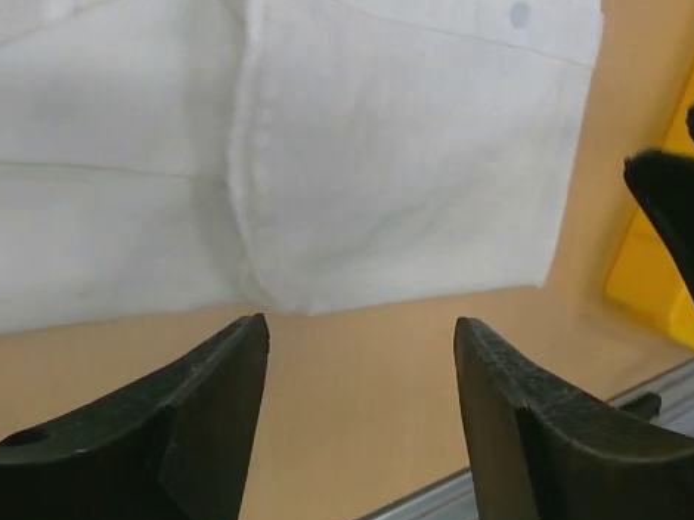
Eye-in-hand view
Q: I'd like the distance from the camera to the surface at [272, 405].
[a] 3.4 centimeters
[b] 6.4 centimeters
[c] 1.8 centimeters
[d] 12.0 centimeters
A: d
Q: Which is nearer in depth, the surface at [572, 303] or the surface at [361, 302]?
[a] the surface at [572, 303]
[b] the surface at [361, 302]
A: b
Q: How long would a straight line from the surface at [454, 110] to the surface at [619, 59] be?
[a] 17.8 centimeters
[b] 10.4 centimeters
[c] 6.1 centimeters
[d] 3.6 centimeters
A: a
Q: Next: the surface at [296, 460] or the surface at [394, 482], which is closer to the camera?
[a] the surface at [394, 482]
[b] the surface at [296, 460]
A: b
Q: Can you measure the surface at [296, 460] to the surface at [394, 482]?
[a] 8.3 centimeters
[b] 52.9 centimeters
[c] 28.6 centimeters
[d] 15.4 centimeters
A: a
Q: Between the surface at [454, 110] and the surface at [619, 59], which is at greater depth?
[a] the surface at [454, 110]
[b] the surface at [619, 59]
A: b
